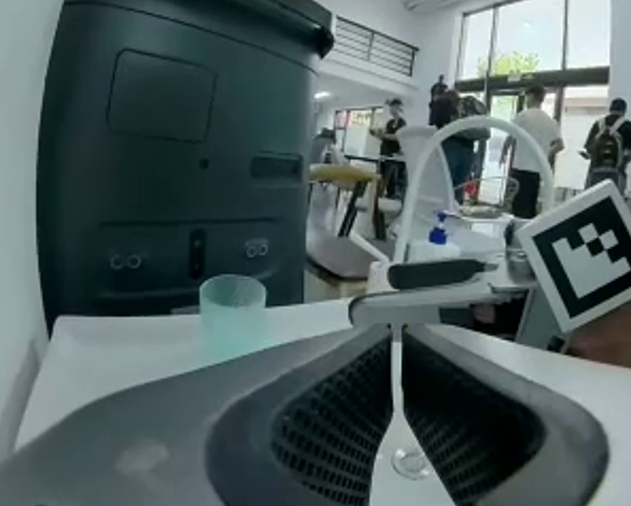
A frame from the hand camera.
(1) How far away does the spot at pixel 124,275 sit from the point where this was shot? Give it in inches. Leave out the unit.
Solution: 19.8
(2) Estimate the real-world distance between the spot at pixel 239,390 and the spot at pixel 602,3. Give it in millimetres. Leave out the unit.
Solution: 6118
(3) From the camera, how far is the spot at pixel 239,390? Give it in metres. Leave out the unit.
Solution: 0.078
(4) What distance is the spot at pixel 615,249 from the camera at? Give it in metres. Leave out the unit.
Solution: 0.127
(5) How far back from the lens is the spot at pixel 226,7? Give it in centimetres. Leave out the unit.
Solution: 42.8
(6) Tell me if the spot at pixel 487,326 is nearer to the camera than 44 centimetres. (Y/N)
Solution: Y
